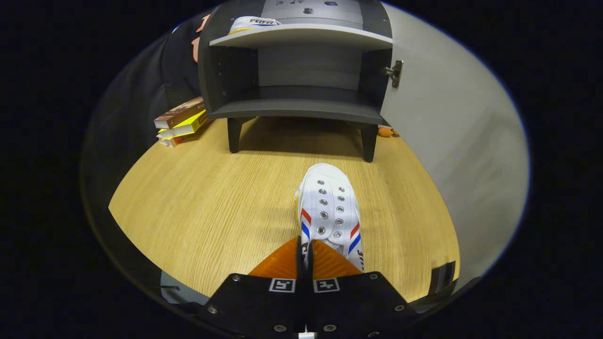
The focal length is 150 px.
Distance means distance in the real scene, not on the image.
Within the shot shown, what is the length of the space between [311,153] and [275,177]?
10.6 cm

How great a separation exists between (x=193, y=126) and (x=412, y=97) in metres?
0.51

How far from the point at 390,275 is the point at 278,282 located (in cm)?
18.9

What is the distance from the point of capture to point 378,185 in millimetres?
276

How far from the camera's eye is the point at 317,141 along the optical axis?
1.223 feet

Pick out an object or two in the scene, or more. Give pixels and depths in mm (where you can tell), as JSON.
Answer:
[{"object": "cabinet", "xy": [301, 111], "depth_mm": 241}, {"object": "shoe", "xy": [330, 210], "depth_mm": 152}, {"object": "door", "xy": [447, 141]}]

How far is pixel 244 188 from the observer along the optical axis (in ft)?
0.84

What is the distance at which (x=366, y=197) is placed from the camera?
255 millimetres

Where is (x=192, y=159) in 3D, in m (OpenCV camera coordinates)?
(-0.283, -0.047, 0.309)

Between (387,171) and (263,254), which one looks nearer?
(263,254)

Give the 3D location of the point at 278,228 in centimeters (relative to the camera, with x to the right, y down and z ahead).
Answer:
(-4.0, 8.7, 20.8)

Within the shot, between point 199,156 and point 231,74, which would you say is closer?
point 231,74

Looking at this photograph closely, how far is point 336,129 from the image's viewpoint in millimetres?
425

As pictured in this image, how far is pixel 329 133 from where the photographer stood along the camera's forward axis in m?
0.41

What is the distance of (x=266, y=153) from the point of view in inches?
13.08

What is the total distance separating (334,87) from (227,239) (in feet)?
1.77

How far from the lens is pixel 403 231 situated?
0.664 ft

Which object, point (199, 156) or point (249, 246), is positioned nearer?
point (249, 246)
